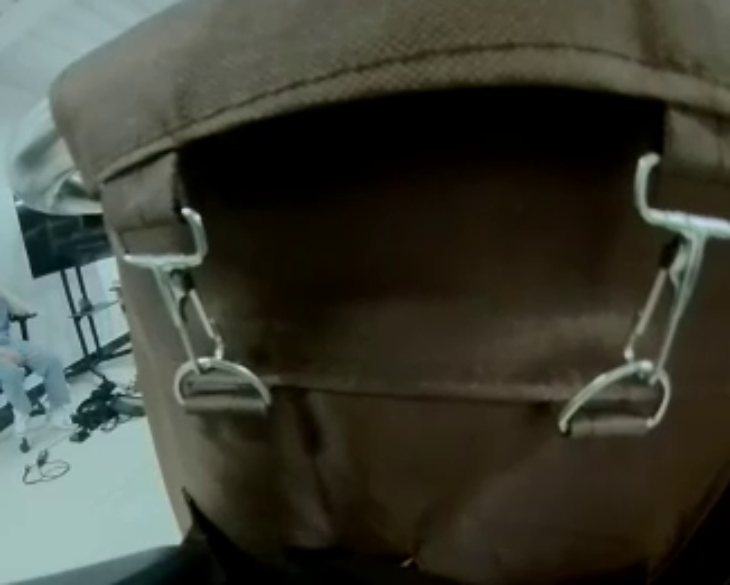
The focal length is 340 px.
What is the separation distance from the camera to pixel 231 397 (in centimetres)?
9.2

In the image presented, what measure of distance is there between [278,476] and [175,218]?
103mm

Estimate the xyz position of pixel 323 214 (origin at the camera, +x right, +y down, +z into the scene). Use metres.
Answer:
(-0.010, -0.020, 0.088)

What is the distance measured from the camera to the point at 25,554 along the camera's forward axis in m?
0.64

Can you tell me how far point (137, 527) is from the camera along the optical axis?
3.123 ft

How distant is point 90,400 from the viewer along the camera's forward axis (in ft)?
5.75

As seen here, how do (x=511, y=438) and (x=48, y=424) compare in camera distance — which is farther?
(x=48, y=424)

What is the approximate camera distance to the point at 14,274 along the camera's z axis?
1.77 meters

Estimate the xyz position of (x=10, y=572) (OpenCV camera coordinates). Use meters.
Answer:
(-1.380, 1.107, 0.534)

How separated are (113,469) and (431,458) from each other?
76.29 inches

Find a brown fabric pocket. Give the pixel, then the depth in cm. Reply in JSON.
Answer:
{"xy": [422, 265], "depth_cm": 8.9}

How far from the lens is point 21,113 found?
1.91 meters

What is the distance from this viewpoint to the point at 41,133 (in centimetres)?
6.8

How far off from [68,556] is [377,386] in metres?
1.66

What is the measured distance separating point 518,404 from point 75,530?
1.77 meters

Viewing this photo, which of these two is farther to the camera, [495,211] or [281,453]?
[281,453]

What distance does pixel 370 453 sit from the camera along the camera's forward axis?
0.11 meters
